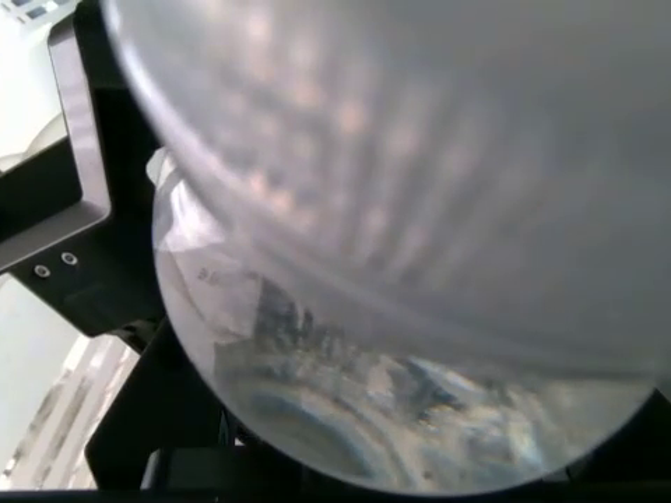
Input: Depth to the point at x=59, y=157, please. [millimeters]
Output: 249 millimeters
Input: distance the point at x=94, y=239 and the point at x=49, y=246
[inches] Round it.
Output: 1 inch
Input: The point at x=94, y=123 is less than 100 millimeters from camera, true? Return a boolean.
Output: false
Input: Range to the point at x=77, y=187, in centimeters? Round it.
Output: 25 centimeters
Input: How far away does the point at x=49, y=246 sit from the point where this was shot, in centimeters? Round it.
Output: 27 centimeters
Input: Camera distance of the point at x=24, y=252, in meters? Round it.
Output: 0.27 meters
